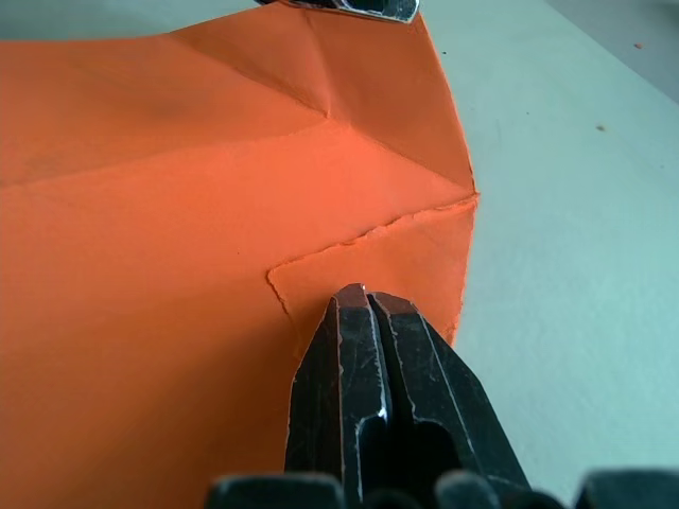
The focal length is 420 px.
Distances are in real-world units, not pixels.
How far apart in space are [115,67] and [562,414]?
161mm

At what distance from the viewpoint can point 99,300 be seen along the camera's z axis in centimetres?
9.5

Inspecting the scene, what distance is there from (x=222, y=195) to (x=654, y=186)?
16.5 cm

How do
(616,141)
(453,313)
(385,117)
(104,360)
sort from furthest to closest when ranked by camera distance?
1. (616,141)
2. (385,117)
3. (453,313)
4. (104,360)

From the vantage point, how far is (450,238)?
0.404 feet

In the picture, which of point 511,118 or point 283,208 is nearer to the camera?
point 283,208

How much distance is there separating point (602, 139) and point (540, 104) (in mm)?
29

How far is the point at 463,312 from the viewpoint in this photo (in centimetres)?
11.4

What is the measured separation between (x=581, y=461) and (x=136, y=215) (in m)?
0.126

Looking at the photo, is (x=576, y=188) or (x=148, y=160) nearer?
(x=148, y=160)

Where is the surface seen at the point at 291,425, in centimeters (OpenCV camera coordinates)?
(-0.7, 2.6, 6.2)

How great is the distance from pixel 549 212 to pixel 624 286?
0.033m

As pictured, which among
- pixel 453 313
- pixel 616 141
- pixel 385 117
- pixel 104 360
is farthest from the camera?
pixel 616 141

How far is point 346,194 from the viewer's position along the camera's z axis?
123mm

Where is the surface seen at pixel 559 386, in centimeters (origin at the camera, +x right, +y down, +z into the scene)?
(5.8, 3.6, 10.8)

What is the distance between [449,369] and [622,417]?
0.072 m

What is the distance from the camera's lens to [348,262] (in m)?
0.112

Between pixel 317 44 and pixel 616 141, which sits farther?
pixel 616 141

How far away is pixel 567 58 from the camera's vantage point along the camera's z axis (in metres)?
0.203

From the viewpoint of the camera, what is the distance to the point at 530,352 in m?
0.112

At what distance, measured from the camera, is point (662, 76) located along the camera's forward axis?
0.214 meters

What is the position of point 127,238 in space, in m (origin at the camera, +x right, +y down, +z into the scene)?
(-0.053, -0.003, 0.103)

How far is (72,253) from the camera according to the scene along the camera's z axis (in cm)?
9.8
